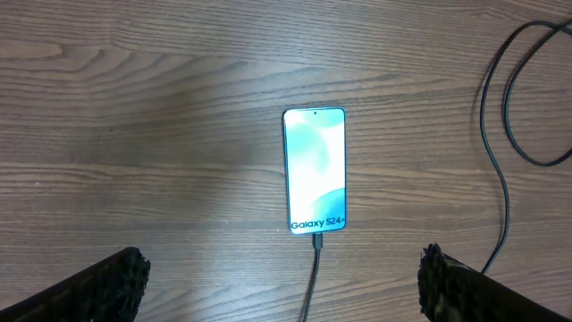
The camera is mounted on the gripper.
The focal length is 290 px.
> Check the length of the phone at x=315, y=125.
6.1 inches
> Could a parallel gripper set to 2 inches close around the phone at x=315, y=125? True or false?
False
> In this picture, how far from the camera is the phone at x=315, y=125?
13.6 inches
